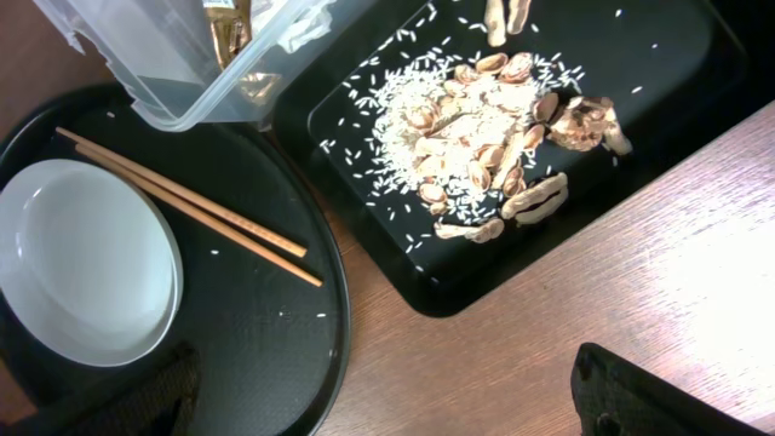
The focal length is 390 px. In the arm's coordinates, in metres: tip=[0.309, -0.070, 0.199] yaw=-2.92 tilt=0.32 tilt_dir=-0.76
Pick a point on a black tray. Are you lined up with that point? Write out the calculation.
Black tray: pixel (698, 74)
Going straight down, the gripper lands at: (435, 221)
Error right in the image: about 0.162 m
Error up in the image: about 0.101 m
Image right, in the arm's axes = (cos(yaw), sin(yaw)) = (cos(-2.92), sin(-2.92)) = (-0.976, -0.220)
Image up, in the arm's axes = (-sin(yaw), cos(yaw)) = (0.220, -0.976)
Move = error right * image right + error up * image up = 0.162 * (-0.976, -0.220) + 0.101 * (0.220, -0.976) = (-0.136, -0.134) m
New position = tip + move = (0.309, -0.070) + (-0.136, -0.134) = (0.173, -0.204) m
Length of the move = sqrt((-0.136)^2 + (-0.134)^2) = 0.191 m
Lined up (within 0.02 m)? 0.191 >= 0.02, so no
